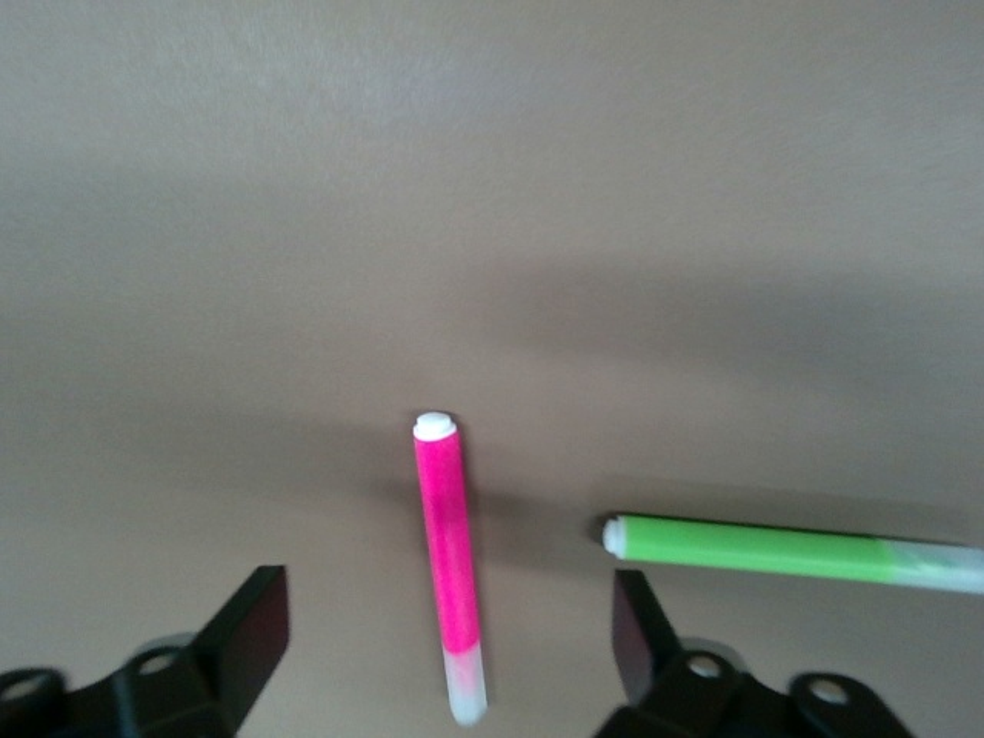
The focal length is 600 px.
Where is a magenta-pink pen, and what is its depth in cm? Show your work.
Location: (448, 540)
Edges: (430, 571), (473, 565)
Apparent size = √((473 − 430)² + (571 − 565)²) = 43 px
Real size ≈ 1.6 cm
Distance = focal length × real size / apparent size = 600 × 1.6 / 43 = 22.3 cm
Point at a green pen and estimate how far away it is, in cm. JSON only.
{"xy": [771, 549], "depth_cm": 20.7}
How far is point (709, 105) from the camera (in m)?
0.18
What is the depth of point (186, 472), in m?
0.23
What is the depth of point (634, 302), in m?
0.20
